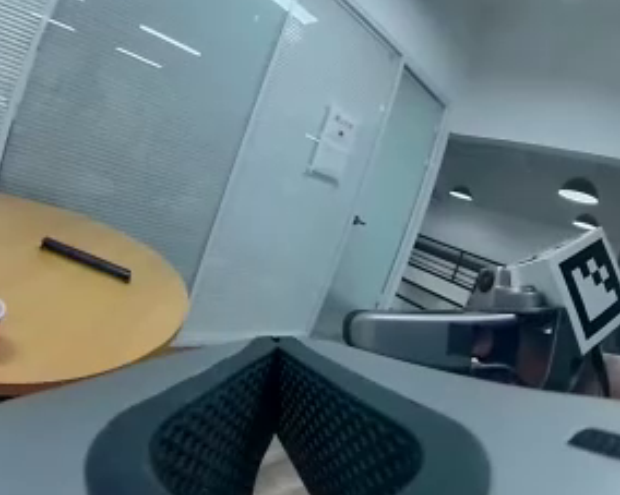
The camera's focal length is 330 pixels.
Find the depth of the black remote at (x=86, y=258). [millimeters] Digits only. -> 780
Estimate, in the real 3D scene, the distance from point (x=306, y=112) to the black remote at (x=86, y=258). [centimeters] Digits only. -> 153.3
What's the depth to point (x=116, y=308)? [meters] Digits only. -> 0.679
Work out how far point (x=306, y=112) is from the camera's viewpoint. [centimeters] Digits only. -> 189.3
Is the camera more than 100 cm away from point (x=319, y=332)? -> yep
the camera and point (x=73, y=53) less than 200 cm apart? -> yep
